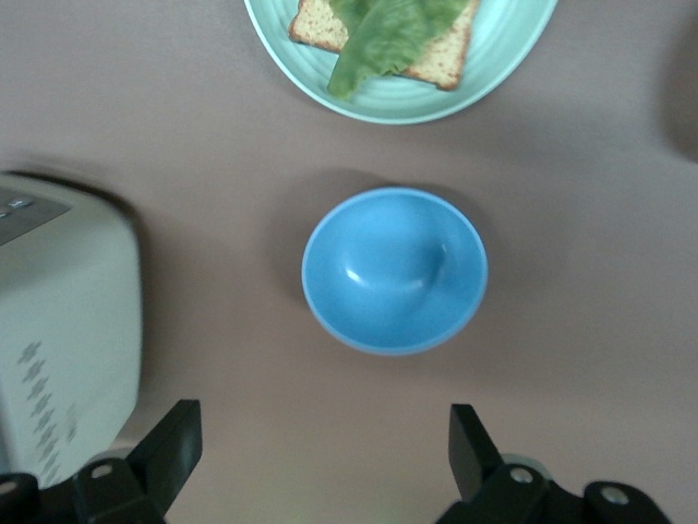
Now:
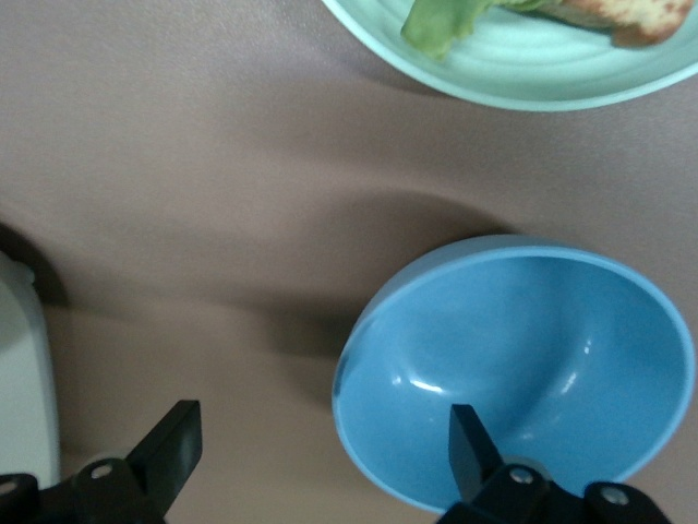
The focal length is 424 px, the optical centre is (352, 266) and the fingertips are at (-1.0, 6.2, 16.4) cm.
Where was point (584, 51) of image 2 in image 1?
[424, 92]
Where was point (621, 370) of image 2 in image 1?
[463, 265]
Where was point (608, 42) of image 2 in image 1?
[434, 87]
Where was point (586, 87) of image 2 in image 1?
[424, 110]
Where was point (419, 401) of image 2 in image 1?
[353, 286]
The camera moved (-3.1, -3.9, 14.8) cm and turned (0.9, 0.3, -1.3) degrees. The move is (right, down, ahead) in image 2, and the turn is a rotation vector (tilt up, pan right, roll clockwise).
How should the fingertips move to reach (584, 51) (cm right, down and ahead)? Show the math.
Same point in image 1: (424, 92)
Lens distortion: small
Without the rotation = (424, 92) rotated by (-0.9, -0.3, 1.3) degrees = (425, 102)
Parallax in x = 425 - 584 = -159 px
Pixels from centre = 425 - 352 = 73 px
Depth = (focal length * move right - pixels from centre * move ahead) / parallax = (424 * (-3.1) - 73 * 14.8) / (-159) = (-1314.4 - 1080.4) / (-159) = -2394.8 / (-159) = 15.1 cm
Right of the camera = (x - centre x) * depth / focal length = (584 - 352) * 15.1 / 424 = 8.3 cm
Down from the camera = (y - centre y) * depth / focal length = (51 - 266) * 15.1 / 424 = -7.7 cm
Offset = (right, down, depth) - fingertips = (8.3, -7.7, 15.1) - (-1.0, 6.2, 16.4) = (9.3, -13.9, -1.3) cm
Between the fingers? no
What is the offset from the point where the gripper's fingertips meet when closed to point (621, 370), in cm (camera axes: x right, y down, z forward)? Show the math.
Same point in image 1: (463, 265)
Lens distortion: small
Without the rotation = (463, 265) rotated by (-0.9, -0.3, 1.3) degrees = (461, 274)
Parallax in x = 461 - 621 = -160 px
Pixels from centre = 461 - 352 = 109 px
Depth = (focal length * move right - pixels from centre * move ahead) / parallax = (424 * (-3.1) - 109 * 14.8) / (-160) = (-1314.4 - 1613.2) / (-160) = -2927.6 / (-160) = 18.3 cm
Right of the camera ~ 11.8 cm
Down from the camera ~ 4.5 cm
Offset = (right, down, depth) - fingertips = (11.8, 4.5, 18.3) - (-1.0, 6.2, 16.4) = (12.8, -1.7, 1.9) cm
Between the fingers? no
